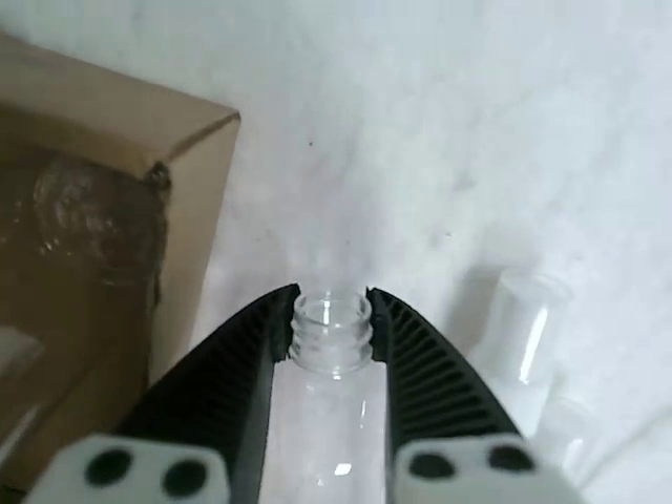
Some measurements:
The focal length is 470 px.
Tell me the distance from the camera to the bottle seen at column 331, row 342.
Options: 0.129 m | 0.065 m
0.129 m
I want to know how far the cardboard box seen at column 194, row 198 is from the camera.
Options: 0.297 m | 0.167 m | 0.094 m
0.094 m
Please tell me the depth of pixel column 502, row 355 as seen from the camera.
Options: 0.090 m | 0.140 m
0.140 m
